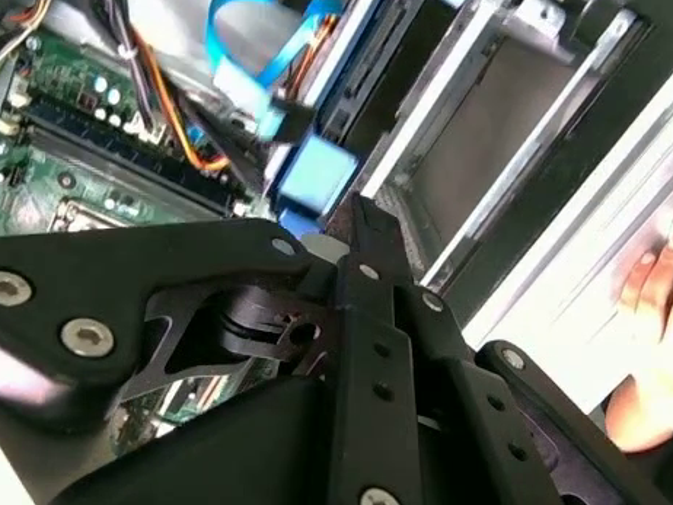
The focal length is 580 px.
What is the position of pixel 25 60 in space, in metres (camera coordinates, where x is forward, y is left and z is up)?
(0.337, 0.184, 0.114)

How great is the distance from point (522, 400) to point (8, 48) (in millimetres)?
345

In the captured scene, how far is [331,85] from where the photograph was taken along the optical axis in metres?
0.230

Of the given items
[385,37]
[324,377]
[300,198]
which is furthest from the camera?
[300,198]

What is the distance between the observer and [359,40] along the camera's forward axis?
22.3 centimetres

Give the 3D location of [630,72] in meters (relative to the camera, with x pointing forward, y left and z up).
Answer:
(0.204, -0.102, 0.063)

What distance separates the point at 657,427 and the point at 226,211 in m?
0.433

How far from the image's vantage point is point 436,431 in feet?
0.309

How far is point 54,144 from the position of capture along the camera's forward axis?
347mm

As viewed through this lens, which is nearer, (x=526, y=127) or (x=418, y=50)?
(x=418, y=50)

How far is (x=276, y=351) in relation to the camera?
11.4cm

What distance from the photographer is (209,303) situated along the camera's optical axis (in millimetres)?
107

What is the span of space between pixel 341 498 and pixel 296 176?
0.181 m

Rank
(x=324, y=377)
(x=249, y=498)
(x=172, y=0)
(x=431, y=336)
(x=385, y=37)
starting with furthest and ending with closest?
(x=172, y=0) → (x=385, y=37) → (x=431, y=336) → (x=324, y=377) → (x=249, y=498)

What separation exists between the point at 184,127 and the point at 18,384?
270 millimetres

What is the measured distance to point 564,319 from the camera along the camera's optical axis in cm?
46.8

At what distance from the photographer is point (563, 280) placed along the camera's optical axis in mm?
451

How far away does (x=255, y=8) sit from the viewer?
0.349 metres

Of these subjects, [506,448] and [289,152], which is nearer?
[506,448]

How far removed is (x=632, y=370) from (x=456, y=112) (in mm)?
283

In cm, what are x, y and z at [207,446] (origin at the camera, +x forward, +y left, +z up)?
(6.9, 1.6, -2.4)

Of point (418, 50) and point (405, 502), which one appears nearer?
point (405, 502)

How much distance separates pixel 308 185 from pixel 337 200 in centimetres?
1.4
